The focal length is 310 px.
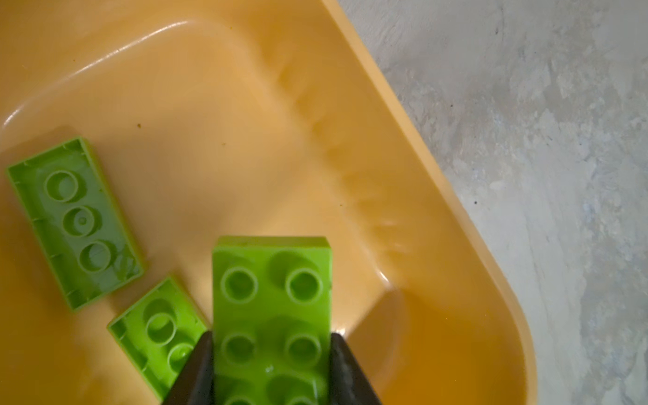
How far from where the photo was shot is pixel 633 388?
0.901ft

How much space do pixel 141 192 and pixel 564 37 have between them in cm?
32.6

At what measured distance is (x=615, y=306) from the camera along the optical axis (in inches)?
10.74

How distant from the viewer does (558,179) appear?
25.7cm

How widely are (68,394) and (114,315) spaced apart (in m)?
0.034

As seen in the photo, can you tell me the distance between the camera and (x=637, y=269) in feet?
0.934

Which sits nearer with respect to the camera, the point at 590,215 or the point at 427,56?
the point at 427,56

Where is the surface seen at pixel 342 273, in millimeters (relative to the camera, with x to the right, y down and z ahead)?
(8, 36, 182)

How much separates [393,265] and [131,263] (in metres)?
0.137

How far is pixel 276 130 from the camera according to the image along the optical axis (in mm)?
169

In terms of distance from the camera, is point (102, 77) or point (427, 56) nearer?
point (102, 77)

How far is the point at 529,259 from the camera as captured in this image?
0.242 m

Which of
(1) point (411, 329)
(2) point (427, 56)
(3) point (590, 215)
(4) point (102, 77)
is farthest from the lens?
(3) point (590, 215)

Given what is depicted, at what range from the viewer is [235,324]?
3.11 inches

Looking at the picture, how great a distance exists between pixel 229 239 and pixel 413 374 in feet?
0.465

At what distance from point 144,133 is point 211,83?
4.2 cm

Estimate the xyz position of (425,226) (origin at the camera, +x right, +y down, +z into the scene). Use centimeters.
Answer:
(4.3, 0.9, 14.9)

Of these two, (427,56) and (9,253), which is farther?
(427,56)

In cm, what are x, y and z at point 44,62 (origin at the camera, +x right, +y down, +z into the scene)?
(-12.1, -5.7, 11.4)

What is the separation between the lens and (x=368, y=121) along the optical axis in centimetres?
13.4

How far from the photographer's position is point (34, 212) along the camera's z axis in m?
0.115

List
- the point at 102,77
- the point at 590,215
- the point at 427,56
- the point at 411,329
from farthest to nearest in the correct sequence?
the point at 590,215
the point at 427,56
the point at 411,329
the point at 102,77

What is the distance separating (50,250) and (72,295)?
0.020 meters
